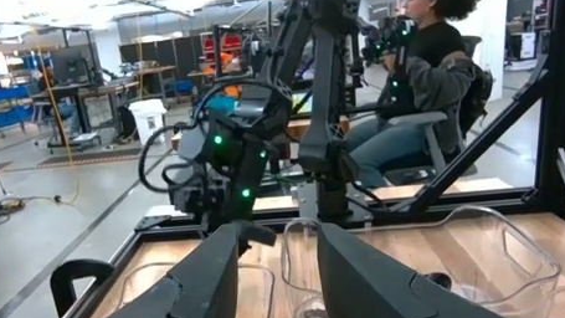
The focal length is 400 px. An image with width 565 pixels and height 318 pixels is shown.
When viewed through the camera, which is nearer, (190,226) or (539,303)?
(539,303)

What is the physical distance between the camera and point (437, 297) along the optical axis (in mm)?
68

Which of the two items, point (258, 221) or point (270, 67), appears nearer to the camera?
point (270, 67)

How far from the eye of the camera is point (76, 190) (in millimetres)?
3872

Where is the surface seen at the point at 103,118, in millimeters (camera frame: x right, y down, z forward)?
(-2570, -583, 5576)

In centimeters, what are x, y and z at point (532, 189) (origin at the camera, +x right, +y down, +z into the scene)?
(42.7, 5.3, 72.8)

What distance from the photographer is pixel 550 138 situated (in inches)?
27.04

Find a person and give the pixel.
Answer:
(429, 59)

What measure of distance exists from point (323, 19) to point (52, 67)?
17.531 feet

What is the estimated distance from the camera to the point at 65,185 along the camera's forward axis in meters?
4.019

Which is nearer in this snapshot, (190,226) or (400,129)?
(190,226)

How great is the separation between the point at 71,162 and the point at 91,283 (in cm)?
489.4

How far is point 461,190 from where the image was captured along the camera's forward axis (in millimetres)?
784

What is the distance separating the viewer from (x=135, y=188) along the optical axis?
3.806 meters

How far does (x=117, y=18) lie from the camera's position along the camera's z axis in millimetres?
5085

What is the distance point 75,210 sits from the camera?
335.8cm

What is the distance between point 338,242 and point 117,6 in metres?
5.731

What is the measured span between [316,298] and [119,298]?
0.938ft
